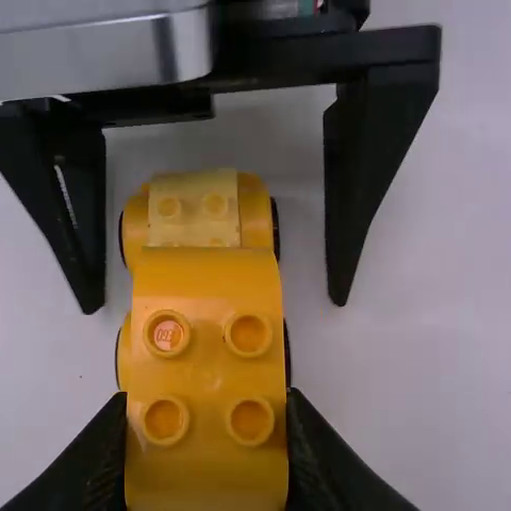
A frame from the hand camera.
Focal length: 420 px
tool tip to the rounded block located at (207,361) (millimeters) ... 20
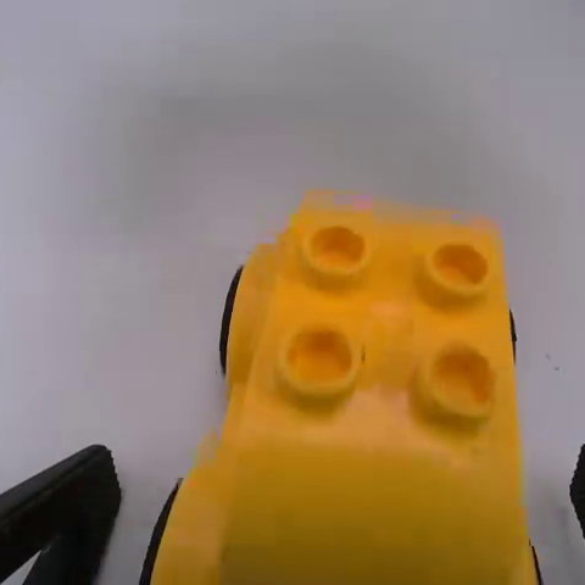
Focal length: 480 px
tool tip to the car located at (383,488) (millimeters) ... 37
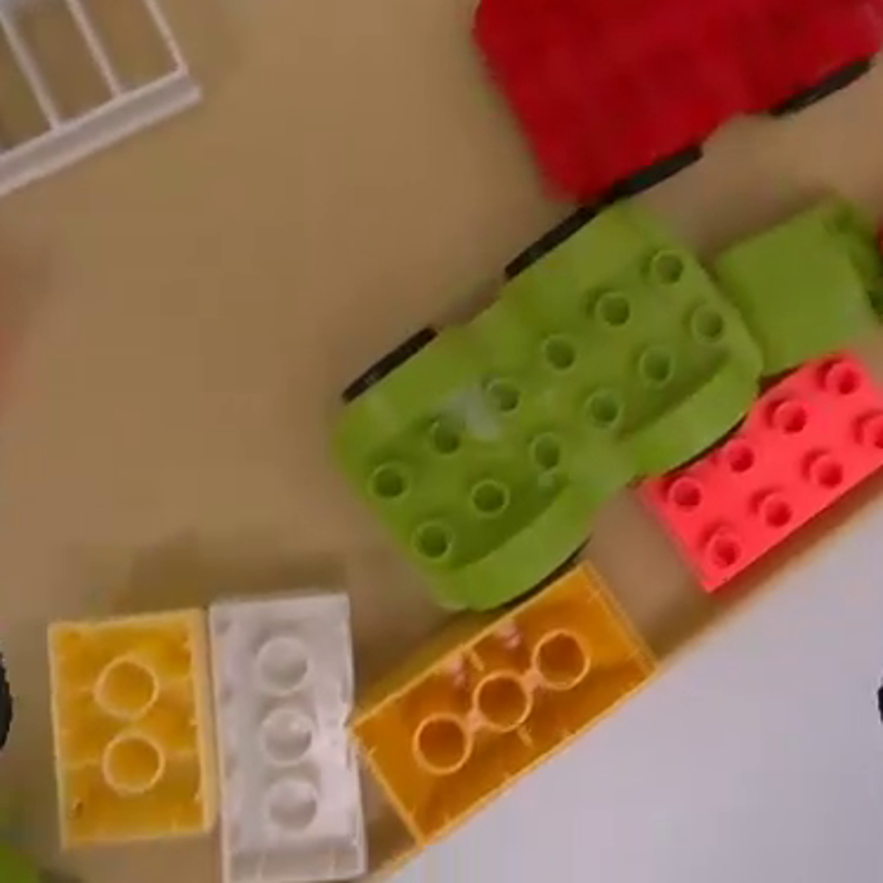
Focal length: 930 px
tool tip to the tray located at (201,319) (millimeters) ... 151
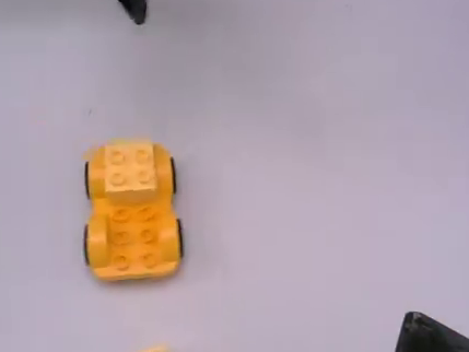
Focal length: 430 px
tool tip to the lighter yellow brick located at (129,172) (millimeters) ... 185
